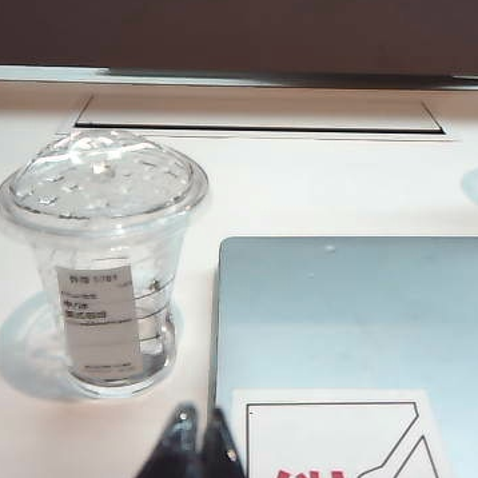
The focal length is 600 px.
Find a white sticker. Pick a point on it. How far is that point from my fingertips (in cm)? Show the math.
Where the fingertips would meet: at (201, 428), depth ≈ 9.5 cm
White sticker: at (96, 298), depth ≈ 26.5 cm
Forward = object depth − fingertip depth = 26.5 − 9.5 = 17.0 cm
Right of the fingertips ≈ -6.2 cm
Down from the fingertips ≈ 1.1 cm
Distance = √(forward² + right² + down²) = √(17.0² + (-6.2)² + 1.1²) = 18.1 cm
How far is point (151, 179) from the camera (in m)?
0.28
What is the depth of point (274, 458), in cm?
25.2
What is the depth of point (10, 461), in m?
0.27
